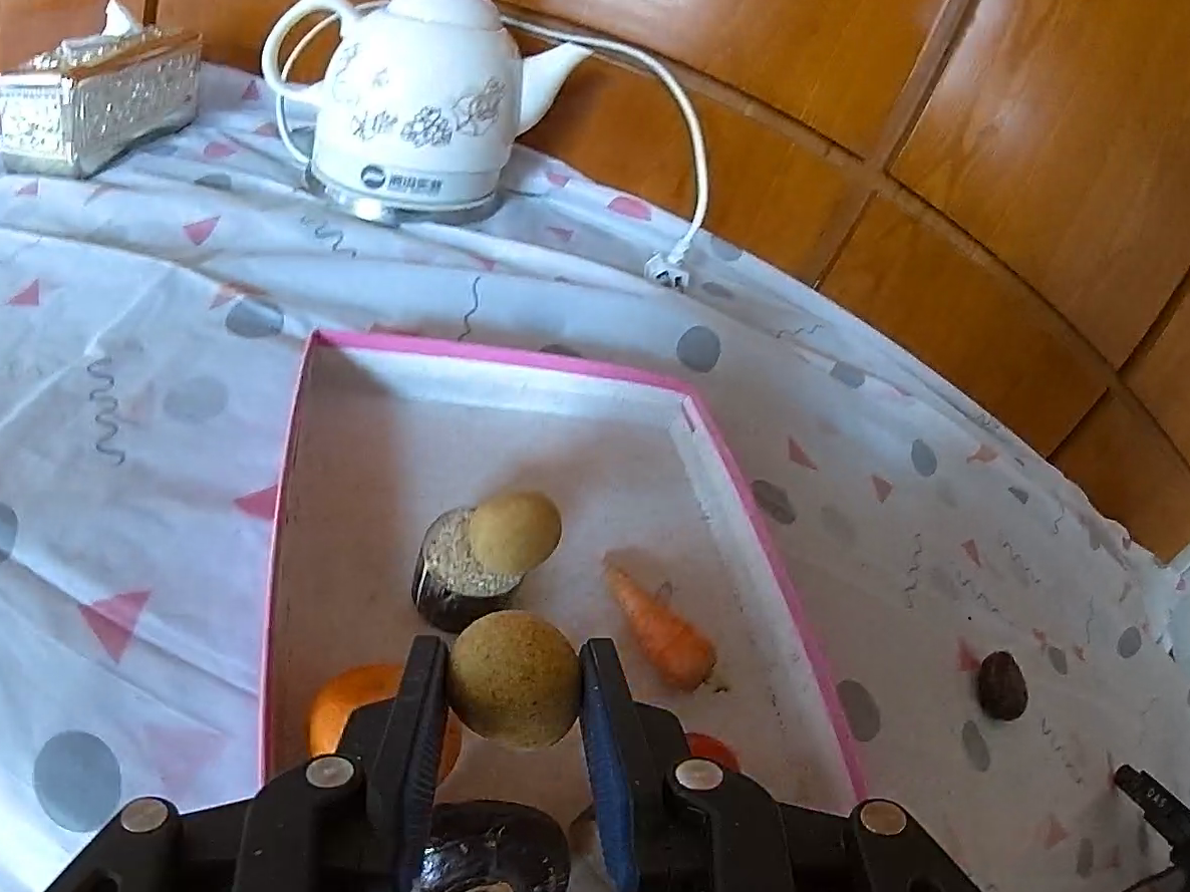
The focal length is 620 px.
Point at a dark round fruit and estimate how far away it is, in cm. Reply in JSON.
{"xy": [1002, 683], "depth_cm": 25.4}
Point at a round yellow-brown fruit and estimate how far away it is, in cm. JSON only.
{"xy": [513, 688], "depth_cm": 10.5}
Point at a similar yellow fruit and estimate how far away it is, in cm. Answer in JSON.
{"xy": [516, 530], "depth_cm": 17.8}
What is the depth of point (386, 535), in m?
0.220
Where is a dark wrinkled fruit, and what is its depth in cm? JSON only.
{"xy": [485, 882], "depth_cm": 12.5}
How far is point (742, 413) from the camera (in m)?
0.354
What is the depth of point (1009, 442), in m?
0.494
